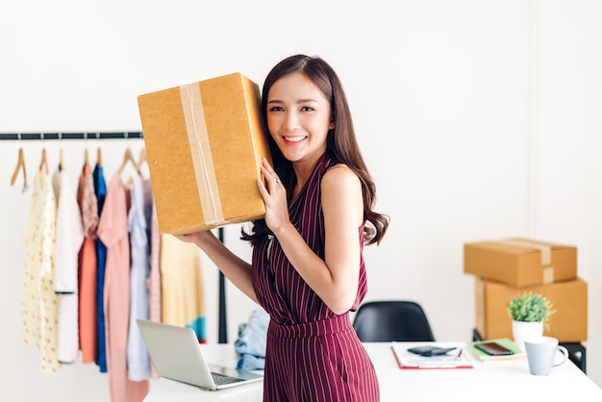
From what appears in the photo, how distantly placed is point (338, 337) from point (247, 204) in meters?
0.39

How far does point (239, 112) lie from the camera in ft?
5.07

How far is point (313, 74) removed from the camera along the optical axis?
1.57 m

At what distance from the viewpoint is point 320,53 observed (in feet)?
11.7

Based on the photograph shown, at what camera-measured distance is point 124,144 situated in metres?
3.54

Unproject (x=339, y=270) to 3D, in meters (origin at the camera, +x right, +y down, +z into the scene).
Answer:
(0.09, 0.16, 1.49)

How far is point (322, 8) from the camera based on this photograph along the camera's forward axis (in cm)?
356

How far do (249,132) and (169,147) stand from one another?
215mm

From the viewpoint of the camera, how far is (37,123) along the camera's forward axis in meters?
3.59

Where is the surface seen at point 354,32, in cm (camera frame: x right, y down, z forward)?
(29, -91, 356)

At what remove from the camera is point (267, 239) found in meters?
1.69

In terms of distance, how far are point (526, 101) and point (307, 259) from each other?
2.49m

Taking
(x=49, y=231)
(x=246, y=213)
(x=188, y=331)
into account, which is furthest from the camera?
(x=49, y=231)

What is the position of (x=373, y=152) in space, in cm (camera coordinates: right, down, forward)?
(40, -26, 360)

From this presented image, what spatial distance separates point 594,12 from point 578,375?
6.88ft

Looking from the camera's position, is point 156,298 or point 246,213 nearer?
point 246,213

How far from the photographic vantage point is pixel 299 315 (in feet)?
5.25

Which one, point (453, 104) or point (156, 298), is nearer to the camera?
point (156, 298)

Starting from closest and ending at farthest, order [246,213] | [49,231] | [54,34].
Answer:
[246,213] < [49,231] < [54,34]

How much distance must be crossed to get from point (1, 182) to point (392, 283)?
7.22 ft

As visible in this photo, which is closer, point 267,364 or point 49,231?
point 267,364

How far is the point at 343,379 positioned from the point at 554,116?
2474 millimetres

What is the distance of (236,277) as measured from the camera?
185 centimetres
